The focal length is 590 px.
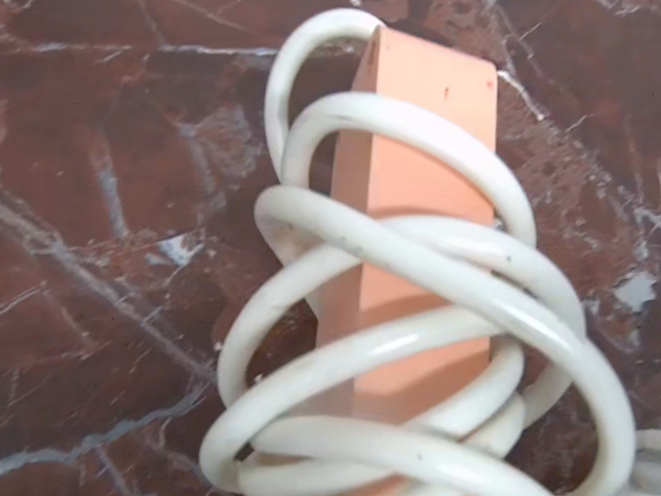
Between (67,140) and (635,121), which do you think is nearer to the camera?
(67,140)

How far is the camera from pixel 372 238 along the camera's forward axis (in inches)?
4.59

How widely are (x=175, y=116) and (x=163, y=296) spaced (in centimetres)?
6.2

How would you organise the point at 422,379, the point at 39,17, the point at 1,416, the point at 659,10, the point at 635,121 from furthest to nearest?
1. the point at 659,10
2. the point at 635,121
3. the point at 39,17
4. the point at 1,416
5. the point at 422,379

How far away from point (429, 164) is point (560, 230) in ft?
0.376

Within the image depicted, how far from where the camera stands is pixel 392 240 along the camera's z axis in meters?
0.116

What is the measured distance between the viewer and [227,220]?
20.3 centimetres

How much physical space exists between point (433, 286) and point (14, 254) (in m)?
0.133

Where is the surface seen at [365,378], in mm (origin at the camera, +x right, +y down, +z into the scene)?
(8, 25, 118)

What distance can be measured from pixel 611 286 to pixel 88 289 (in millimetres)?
188

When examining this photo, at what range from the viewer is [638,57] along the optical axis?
28.0 centimetres

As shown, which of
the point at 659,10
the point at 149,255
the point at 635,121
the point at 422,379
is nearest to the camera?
the point at 422,379

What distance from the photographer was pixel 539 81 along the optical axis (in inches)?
10.21

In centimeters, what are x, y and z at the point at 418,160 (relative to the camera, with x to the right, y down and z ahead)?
(2.1, -1.8, 13.8)

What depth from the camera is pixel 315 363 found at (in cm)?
11.4

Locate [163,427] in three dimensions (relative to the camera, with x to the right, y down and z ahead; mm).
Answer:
(-48, 50, 171)

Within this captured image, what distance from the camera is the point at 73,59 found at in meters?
0.217

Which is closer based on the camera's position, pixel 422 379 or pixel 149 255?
pixel 422 379

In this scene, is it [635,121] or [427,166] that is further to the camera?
[635,121]

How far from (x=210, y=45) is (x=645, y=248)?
7.29 inches

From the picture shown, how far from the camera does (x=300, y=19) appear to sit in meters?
0.245

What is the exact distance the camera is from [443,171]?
14.0 cm

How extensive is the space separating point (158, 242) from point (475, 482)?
0.424ft
